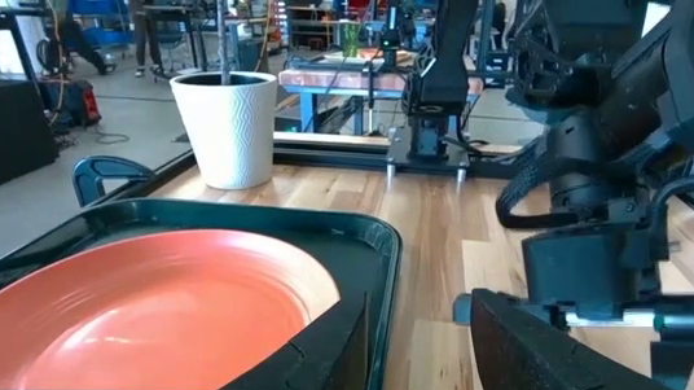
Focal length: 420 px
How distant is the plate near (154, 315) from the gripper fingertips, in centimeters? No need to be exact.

I'd put it at 30 cm.

